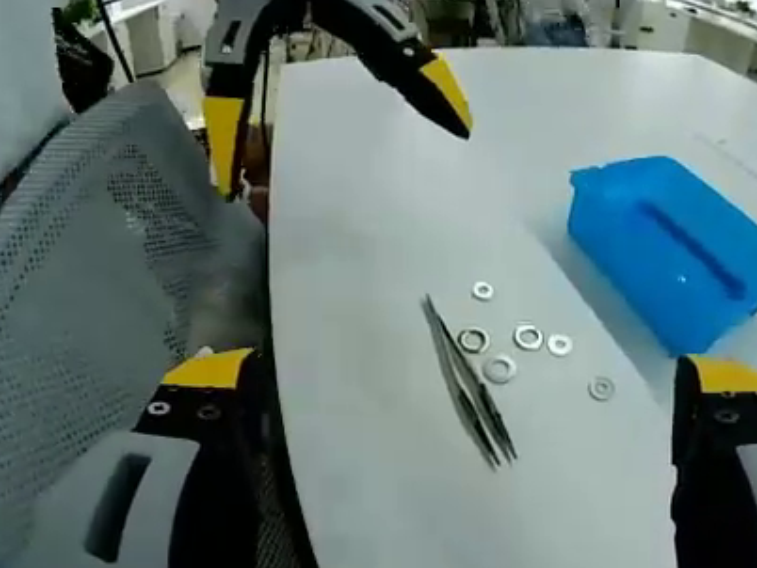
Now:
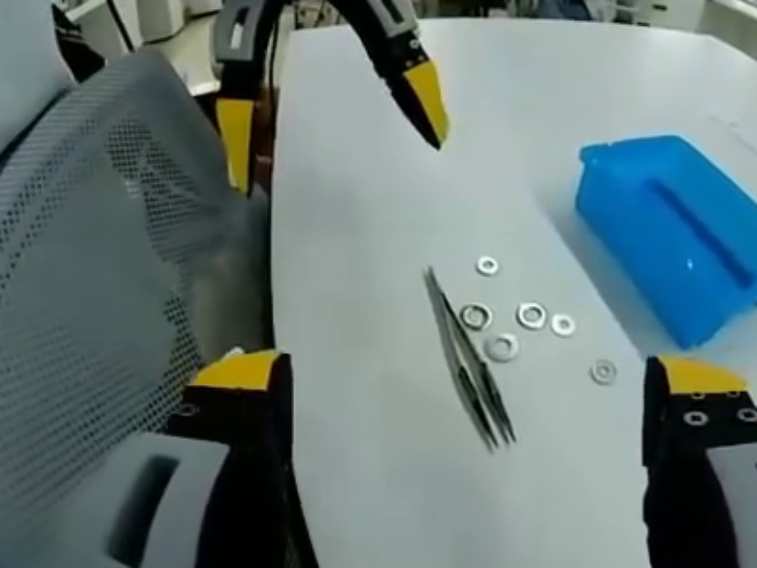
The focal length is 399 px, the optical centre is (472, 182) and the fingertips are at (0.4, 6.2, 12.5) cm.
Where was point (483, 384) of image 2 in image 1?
[483, 405]
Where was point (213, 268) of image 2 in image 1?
[214, 299]
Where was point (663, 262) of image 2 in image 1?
[656, 278]
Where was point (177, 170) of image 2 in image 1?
[175, 200]
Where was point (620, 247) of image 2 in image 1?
[612, 266]
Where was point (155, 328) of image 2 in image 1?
[153, 354]
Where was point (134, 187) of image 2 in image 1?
[134, 217]
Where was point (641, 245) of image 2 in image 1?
[632, 263]
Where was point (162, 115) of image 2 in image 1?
[160, 145]
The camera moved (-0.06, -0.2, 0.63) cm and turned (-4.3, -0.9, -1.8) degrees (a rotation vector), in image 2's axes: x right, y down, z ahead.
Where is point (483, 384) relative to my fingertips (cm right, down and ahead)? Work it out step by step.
Match in image 1: (483, 405)
Lens distortion: too large to triangulate
Depth ≈ 19.5 cm
Right of the camera ≈ 0.6 cm
Down from the camera ≈ 10.9 cm
From the fingertips = (right, down, depth) - fingertips = (0.6, 10.9, 19.5) - (0.4, 6.2, 12.5) = (0.2, 4.7, 7.0) cm
Between the fingers? no
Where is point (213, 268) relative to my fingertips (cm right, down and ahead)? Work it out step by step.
Match in image 1: (214, 299)
Lens distortion: too large to triangulate
Depth ≈ 22.1 cm
Right of the camera ≈ -17.2 cm
Down from the camera ≈ 5.7 cm
From the fingertips = (right, down, depth) - fingertips = (-17.2, 5.7, 22.1) - (0.4, 6.2, 12.5) = (-17.6, -0.5, 9.6) cm
Between the fingers? no
